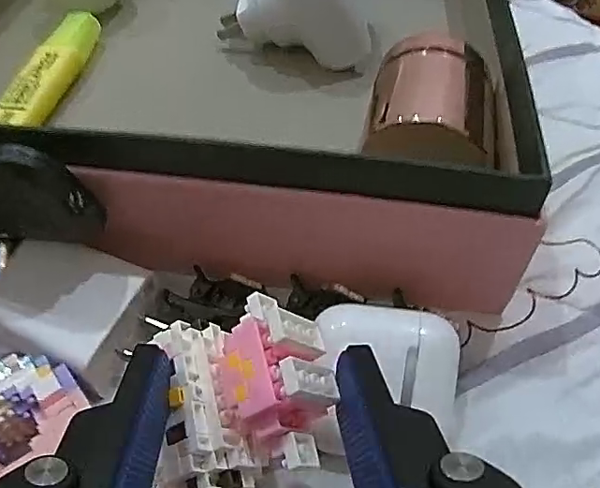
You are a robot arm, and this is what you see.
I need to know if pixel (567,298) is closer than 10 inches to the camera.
Yes
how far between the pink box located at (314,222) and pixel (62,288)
About 3.1 inches
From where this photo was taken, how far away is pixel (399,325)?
About 6.0 inches
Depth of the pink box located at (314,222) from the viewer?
About 6.3 inches
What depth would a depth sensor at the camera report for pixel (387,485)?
About 3.1 inches
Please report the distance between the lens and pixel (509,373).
About 6.5 inches
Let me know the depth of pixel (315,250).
About 6.6 inches
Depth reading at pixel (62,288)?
About 6.5 inches
